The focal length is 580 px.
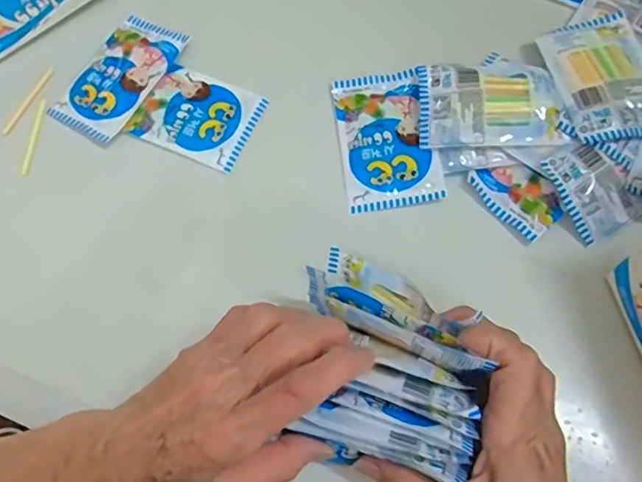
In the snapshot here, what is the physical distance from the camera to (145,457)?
258 millimetres

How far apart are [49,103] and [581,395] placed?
0.43 meters

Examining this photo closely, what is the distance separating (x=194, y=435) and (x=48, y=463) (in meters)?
0.08

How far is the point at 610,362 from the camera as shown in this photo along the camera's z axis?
0.35 metres

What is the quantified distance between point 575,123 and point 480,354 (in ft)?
0.60

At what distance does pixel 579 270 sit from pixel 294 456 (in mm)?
212

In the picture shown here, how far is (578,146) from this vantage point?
0.38 m

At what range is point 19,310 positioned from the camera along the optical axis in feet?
1.26

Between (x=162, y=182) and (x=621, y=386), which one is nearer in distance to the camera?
(x=621, y=386)

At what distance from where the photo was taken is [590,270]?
36.2cm

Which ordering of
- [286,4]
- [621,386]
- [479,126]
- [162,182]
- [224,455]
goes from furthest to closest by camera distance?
[286,4]
[162,182]
[479,126]
[621,386]
[224,455]

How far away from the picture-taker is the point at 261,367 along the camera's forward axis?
268 mm

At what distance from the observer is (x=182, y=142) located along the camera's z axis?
413mm

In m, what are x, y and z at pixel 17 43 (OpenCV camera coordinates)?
(-0.234, -0.152, 0.443)

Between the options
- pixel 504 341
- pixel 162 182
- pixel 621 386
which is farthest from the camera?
pixel 162 182

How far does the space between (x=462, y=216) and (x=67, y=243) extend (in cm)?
27.2

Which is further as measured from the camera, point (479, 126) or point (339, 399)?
point (479, 126)

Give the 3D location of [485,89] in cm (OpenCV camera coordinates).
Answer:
(11.2, -10.3, 39.2)

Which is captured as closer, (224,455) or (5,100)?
(224,455)

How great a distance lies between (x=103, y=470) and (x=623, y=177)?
13.69 inches

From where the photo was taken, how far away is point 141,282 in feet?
1.40

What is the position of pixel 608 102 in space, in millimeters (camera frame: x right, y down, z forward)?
(187, -90, 375)

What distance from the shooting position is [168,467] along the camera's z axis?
255mm
